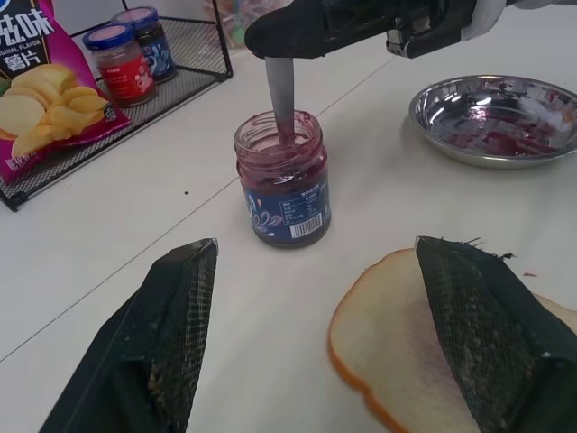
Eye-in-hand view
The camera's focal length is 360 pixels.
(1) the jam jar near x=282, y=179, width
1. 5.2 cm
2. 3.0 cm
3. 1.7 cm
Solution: 1.
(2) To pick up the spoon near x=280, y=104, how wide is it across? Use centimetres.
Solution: 1.3 cm.
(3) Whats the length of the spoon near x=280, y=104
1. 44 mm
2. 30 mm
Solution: 1.
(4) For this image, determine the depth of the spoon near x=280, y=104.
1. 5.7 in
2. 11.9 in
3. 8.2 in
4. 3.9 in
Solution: 3.
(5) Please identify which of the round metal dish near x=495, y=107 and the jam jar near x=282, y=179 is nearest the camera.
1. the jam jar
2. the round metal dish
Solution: 1.
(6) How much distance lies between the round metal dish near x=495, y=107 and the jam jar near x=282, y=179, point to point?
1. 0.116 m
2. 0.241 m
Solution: 2.
